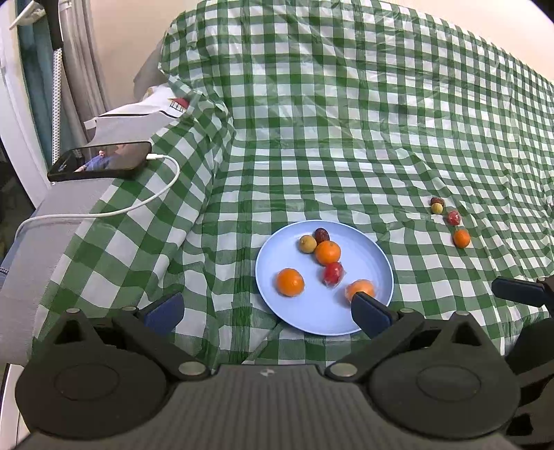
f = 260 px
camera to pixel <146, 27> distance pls About 608 mm.
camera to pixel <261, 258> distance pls About 367 mm.
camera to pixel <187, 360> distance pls About 62 mm.
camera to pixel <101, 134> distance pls About 379 mm.
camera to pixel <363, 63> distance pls About 547 mm.
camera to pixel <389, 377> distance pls About 52 mm.
